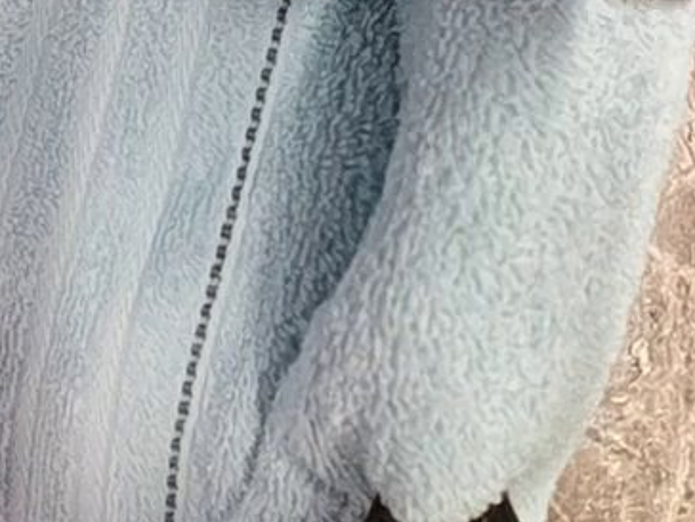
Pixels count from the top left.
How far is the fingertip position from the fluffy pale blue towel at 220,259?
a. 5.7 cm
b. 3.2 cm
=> a
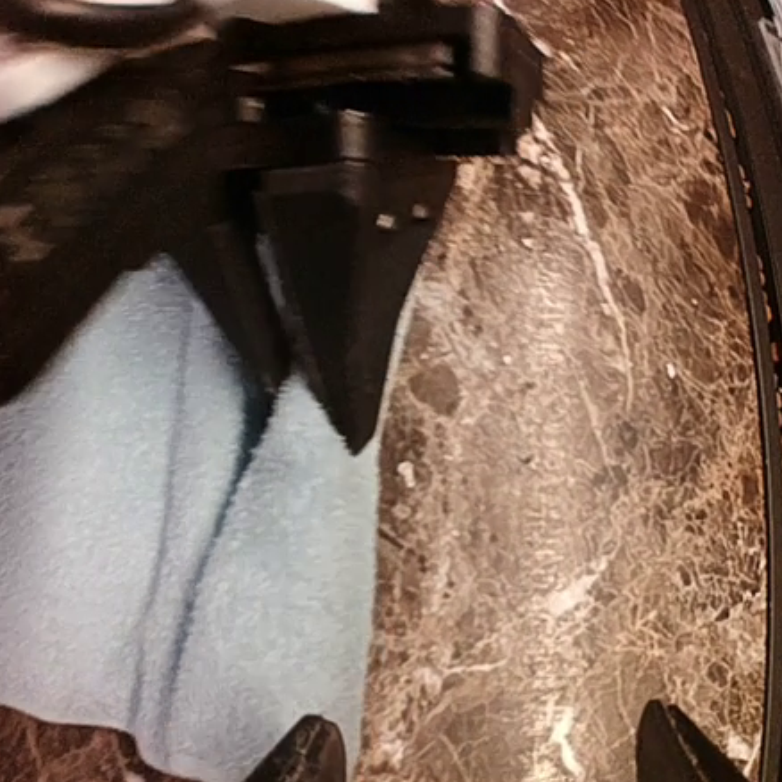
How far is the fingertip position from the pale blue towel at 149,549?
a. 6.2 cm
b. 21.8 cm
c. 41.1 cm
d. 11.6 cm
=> d
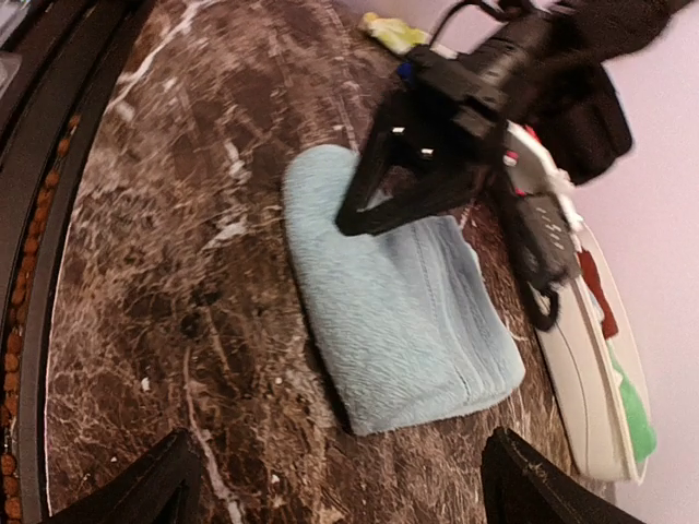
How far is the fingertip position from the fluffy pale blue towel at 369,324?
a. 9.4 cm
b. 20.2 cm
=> a
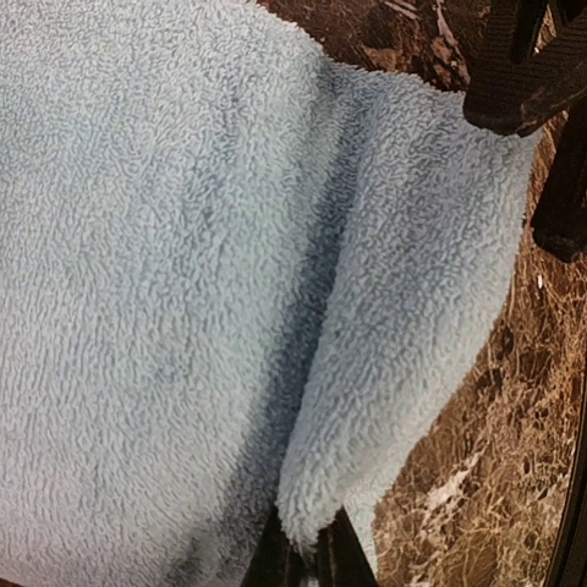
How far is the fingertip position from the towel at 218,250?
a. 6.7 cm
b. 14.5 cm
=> a
